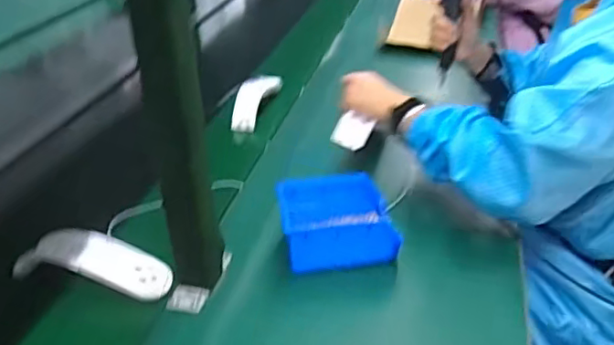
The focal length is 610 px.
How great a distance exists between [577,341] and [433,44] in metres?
0.508

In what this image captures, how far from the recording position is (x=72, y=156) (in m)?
1.488

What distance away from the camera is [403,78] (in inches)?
51.84

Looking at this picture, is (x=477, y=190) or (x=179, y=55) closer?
(x=179, y=55)

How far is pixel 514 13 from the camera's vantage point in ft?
5.875

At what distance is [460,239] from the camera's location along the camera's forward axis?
2.550 feet

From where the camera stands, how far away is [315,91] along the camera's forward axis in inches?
48.02

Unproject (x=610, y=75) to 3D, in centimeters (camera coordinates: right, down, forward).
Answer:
(34.0, -10.9, 67.9)

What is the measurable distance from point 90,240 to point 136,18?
31.3cm

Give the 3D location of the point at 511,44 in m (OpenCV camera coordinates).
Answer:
(0.615, -0.387, 1.826)

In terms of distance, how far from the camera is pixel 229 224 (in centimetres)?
81.3

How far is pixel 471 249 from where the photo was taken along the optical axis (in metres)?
0.756

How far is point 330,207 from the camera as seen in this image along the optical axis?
30.33 inches

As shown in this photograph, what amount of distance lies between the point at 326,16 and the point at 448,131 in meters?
1.167

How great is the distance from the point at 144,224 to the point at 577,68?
1.939ft

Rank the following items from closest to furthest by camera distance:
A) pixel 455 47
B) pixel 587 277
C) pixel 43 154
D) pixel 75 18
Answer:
1. pixel 587 277
2. pixel 455 47
3. pixel 43 154
4. pixel 75 18

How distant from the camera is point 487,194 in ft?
2.328

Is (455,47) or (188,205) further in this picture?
(455,47)

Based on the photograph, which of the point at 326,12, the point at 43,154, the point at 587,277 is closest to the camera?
the point at 587,277

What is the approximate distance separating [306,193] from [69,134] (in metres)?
0.912

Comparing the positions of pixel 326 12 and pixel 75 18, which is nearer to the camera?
pixel 326 12

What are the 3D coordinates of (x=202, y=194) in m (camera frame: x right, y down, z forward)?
(-0.110, 0.023, 0.635)

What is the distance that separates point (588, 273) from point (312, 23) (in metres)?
1.214
